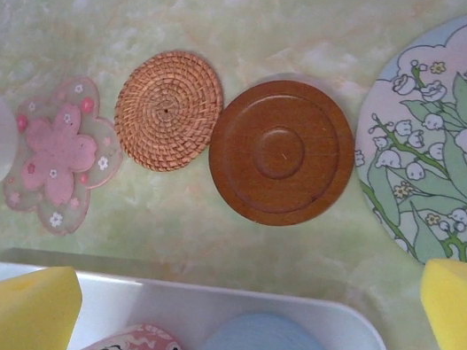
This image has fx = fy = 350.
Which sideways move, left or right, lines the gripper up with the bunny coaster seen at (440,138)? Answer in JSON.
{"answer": "right"}
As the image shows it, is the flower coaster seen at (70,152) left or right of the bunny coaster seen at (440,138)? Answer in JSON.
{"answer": "left"}
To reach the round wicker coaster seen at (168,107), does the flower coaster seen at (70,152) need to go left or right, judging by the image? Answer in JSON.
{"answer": "right"}
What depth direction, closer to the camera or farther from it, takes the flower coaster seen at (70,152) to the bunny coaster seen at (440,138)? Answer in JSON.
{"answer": "closer"}
